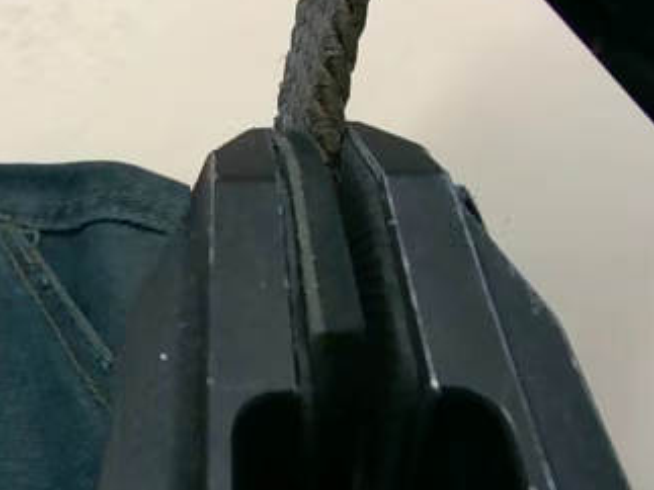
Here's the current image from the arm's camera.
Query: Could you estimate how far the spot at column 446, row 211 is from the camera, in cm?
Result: about 7.2 cm
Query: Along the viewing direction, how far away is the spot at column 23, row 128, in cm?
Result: about 31.9 cm
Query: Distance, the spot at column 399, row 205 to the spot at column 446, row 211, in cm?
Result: about 0.4 cm
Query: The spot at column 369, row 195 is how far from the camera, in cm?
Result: about 7.4 cm
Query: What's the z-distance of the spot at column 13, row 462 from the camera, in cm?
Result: about 20.4 cm
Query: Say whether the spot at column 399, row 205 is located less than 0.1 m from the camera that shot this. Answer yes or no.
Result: yes
